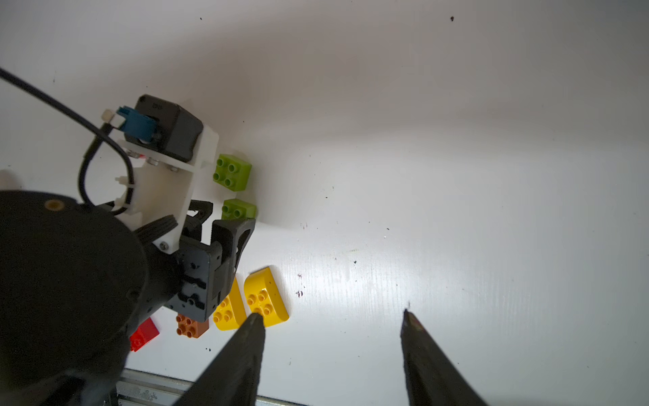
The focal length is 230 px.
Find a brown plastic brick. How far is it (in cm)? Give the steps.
Pixel: (192, 329)
Endpoints: (178, 324), (206, 330)
Size in the image = √((206 - 178)² + (330 - 324)²) = 29 px
Real size ≈ 4.0 cm
Distance = focal length · real size / size in the image = 230 · 4.0 / 29 = 31.7 cm
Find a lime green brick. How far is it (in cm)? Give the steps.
Pixel: (233, 168)
Endpoints: (215, 168), (248, 177)
Size in the image = √((248 - 215)² + (177 - 168)²) = 34 px
Real size ≈ 3.8 cm
Distance = focal length · real size / size in the image = 230 · 3.8 / 34 = 25.7 cm
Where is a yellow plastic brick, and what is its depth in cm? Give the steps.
Pixel: (264, 300)
Endpoints: (253, 273), (274, 324)
Size in the image = √((274 - 253)² + (324 - 273)²) = 55 px
Real size ≈ 6.2 cm
Distance = focal length · real size / size in the image = 230 · 6.2 / 55 = 25.9 cm
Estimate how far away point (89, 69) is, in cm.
31.5
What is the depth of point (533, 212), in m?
0.204
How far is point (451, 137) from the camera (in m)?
0.214
